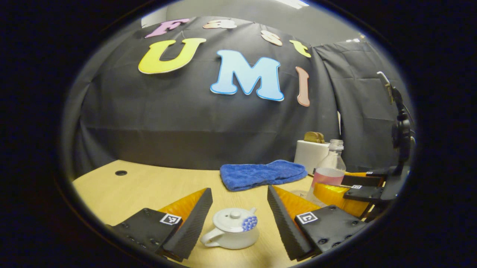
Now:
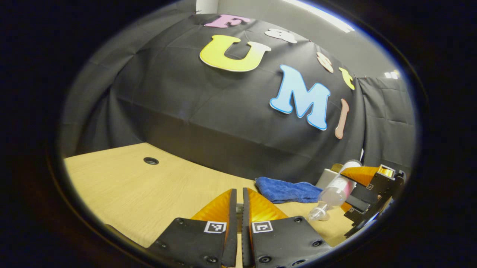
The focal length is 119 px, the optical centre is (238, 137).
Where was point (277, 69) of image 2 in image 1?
[215, 55]
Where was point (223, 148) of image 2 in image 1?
[178, 146]
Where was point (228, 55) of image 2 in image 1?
[164, 58]
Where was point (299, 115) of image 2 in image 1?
[247, 92]
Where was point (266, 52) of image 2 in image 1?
[201, 44]
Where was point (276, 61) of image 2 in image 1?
[214, 49]
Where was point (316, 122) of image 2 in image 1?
[269, 94]
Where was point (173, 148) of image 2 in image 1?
[139, 158]
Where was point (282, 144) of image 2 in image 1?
[236, 126]
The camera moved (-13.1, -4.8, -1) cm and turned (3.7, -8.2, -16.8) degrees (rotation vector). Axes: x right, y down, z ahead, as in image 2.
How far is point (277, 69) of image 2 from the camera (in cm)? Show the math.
Match in image 1: (215, 55)
Lens distortion: too large to triangulate
Depth by eye ≈ 52.7 cm
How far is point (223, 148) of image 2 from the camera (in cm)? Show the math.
Match in image 1: (178, 146)
Lens distortion: too large to triangulate
Depth by eye ≈ 51.4 cm
